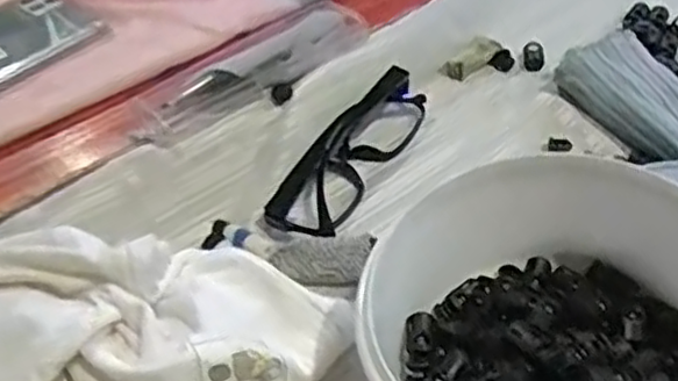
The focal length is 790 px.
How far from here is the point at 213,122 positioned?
1.664 feet

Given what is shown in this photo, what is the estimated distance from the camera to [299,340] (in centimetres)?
36.0

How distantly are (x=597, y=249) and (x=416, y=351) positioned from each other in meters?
0.108

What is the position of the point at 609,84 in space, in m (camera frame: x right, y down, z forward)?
(0.163, -0.065, 0.465)

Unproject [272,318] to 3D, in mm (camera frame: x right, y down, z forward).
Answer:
(-29, 60, 372)

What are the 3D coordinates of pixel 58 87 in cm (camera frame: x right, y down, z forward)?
(-18.7, -6.8, 59.0)

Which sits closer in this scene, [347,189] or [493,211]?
[493,211]

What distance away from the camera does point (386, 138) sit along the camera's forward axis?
50.3 centimetres

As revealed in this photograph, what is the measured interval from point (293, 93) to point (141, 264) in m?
0.175

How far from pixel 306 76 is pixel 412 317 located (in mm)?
224

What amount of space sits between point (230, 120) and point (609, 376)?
0.944ft

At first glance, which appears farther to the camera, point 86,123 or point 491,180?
point 86,123

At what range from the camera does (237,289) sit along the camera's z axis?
0.389m

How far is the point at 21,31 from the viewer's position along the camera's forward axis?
0.628 metres

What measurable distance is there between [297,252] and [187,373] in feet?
0.368

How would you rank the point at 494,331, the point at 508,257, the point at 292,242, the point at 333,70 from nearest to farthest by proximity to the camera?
the point at 494,331
the point at 508,257
the point at 292,242
the point at 333,70

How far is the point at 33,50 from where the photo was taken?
632 mm

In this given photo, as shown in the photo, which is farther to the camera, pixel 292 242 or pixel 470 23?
pixel 470 23

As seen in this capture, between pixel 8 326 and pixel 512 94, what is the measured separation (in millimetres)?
322

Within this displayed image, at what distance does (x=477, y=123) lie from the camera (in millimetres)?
500

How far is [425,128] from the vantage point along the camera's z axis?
1.640ft

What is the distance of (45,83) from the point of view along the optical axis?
60.4 cm

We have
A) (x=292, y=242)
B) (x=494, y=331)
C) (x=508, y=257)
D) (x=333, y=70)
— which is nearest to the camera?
(x=494, y=331)
